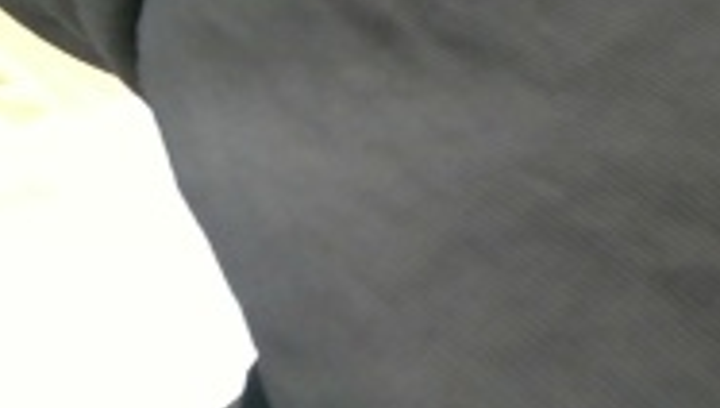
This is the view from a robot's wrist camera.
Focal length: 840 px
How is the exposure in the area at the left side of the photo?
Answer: It is badly overexposed, washed out to almost pure white.
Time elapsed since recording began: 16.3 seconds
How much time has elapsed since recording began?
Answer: 16.3 seconds
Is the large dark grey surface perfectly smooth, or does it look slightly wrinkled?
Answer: It looks slightly wrinkled, with soft creases across it.
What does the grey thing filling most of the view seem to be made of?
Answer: It seems to be made of woven or ribbed fabric.
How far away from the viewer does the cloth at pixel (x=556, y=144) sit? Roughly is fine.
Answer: approx. 2 in
